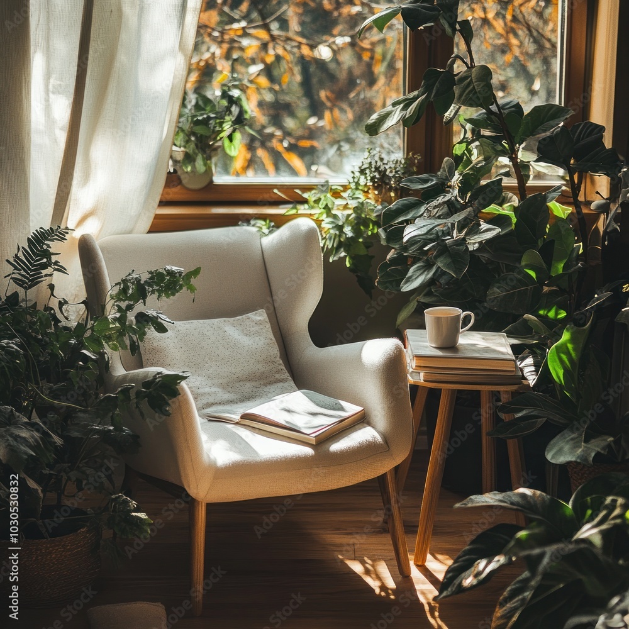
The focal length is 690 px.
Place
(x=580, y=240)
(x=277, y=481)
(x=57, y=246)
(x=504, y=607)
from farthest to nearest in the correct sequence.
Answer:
(x=580, y=240) → (x=57, y=246) → (x=277, y=481) → (x=504, y=607)

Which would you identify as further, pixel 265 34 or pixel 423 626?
pixel 265 34

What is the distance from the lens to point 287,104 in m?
2.66

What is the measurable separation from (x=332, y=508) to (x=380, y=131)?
1207mm

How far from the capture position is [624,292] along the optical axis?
6.48ft

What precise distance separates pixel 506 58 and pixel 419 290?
1020mm

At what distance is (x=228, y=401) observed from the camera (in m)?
2.04

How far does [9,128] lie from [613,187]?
1.78 meters

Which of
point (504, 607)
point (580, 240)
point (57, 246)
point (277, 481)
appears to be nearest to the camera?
point (504, 607)

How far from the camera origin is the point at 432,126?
266 centimetres

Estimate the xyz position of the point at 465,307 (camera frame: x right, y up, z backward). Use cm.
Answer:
(49, 2, -224)

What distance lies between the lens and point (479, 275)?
7.02 feet

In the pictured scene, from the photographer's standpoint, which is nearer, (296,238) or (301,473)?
(301,473)

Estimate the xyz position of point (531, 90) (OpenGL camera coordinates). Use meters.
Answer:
(0.84, 0.87, -2.67)

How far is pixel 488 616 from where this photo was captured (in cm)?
171

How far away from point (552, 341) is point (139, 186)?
53.4 inches

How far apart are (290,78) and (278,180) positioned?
0.39 metres

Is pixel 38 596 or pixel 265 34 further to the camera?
pixel 265 34

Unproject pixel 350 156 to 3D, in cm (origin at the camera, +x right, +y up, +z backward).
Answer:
(14, 62, -272)

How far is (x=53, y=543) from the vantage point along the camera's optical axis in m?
1.67

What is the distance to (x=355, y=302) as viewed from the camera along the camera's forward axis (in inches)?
106

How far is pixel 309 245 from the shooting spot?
7.07ft

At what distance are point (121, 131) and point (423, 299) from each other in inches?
42.8
